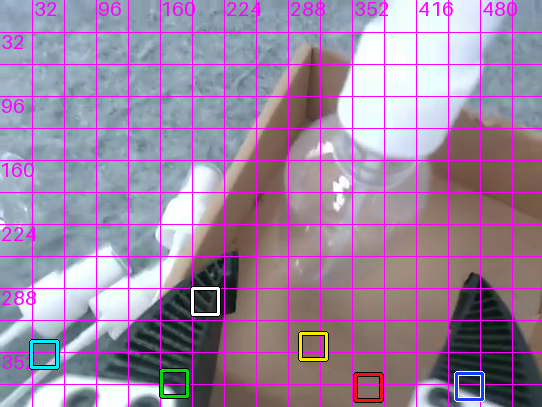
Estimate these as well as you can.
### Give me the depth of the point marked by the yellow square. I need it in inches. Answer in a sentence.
The camera sees the point marked by the yellow square at a depth of 7.8in.

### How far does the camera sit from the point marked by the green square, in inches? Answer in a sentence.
The point marked by the green square has a depth from the camera of 3.2in.

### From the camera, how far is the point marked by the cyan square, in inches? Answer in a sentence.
The distance between the lens and the point marked by the cyan square is 7.3in.

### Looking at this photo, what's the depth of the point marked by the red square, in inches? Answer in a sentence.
The distance between the lens and the point marked by the red square is 7.5in.

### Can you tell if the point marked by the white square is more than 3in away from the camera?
yep

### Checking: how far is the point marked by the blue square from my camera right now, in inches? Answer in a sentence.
The point marked by the blue square sits 3.0in from the camera.

